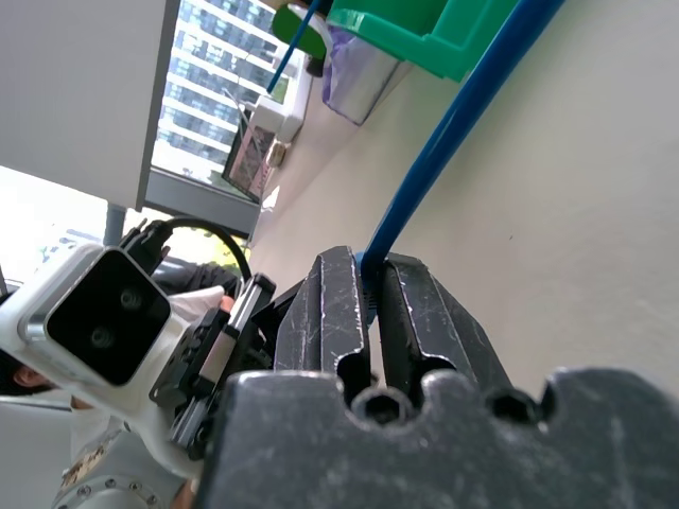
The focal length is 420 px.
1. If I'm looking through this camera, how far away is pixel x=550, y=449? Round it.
0.04 m.
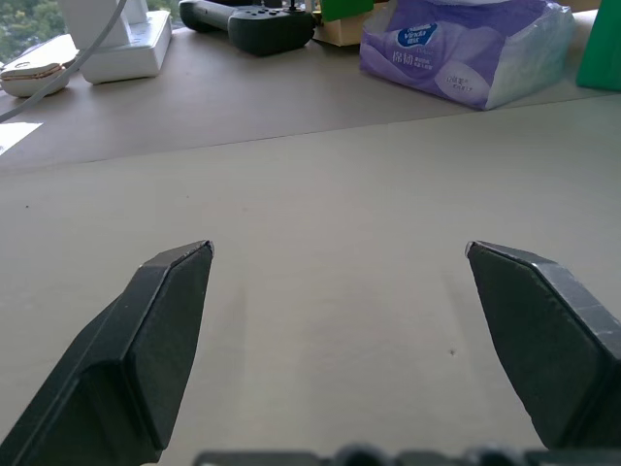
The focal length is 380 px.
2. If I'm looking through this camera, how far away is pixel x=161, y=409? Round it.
0.07 m.
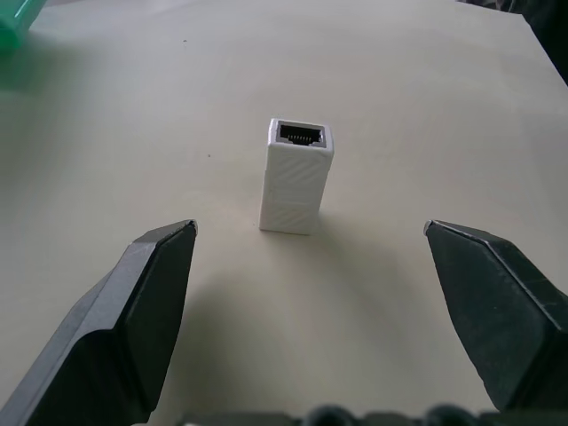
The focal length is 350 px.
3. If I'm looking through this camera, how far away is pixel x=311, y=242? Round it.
0.13 m.
